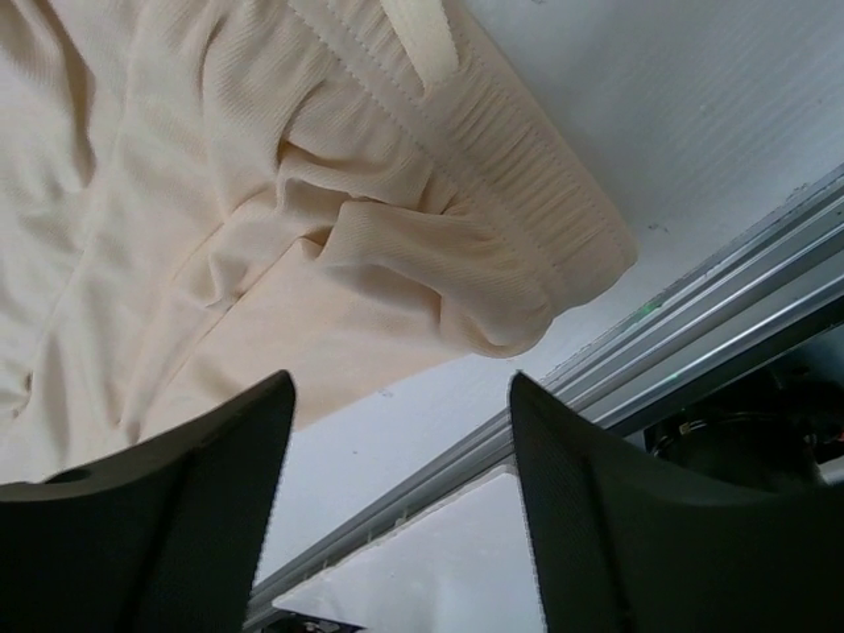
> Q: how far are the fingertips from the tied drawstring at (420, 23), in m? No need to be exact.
0.09
